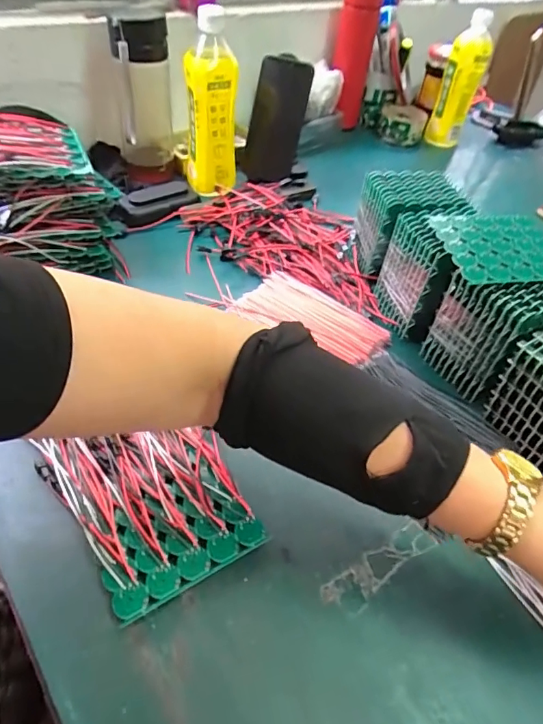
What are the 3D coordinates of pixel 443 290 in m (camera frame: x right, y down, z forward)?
(0.161, -0.067, 0.443)

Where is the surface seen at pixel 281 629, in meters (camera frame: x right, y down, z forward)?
(0.006, 0.170, 0.306)

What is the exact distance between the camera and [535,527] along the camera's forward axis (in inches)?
9.82

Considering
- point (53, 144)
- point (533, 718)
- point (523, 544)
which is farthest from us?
point (53, 144)

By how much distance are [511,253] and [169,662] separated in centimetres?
41.0

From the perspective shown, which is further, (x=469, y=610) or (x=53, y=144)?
(x=53, y=144)

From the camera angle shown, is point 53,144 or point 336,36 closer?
point 53,144

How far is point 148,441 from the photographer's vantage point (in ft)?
1.240

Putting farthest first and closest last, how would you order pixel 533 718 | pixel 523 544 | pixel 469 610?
pixel 469 610, pixel 533 718, pixel 523 544

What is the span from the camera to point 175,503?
0.348 meters

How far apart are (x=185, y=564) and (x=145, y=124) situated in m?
0.684

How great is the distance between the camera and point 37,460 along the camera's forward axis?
368 millimetres

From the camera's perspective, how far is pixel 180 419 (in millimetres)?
274

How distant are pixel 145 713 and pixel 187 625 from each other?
4.8 centimetres

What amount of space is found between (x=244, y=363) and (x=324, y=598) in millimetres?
176

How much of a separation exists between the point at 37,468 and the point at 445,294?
37.2 cm

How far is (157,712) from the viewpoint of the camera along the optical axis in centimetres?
26.8

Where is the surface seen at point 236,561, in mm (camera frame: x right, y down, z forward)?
(-23, 135, 325)

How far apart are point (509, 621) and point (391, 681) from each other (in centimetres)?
9.2

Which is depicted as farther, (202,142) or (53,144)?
(202,142)

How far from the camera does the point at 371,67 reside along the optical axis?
2.632ft

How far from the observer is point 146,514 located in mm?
339

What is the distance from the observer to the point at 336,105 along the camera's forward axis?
0.800m
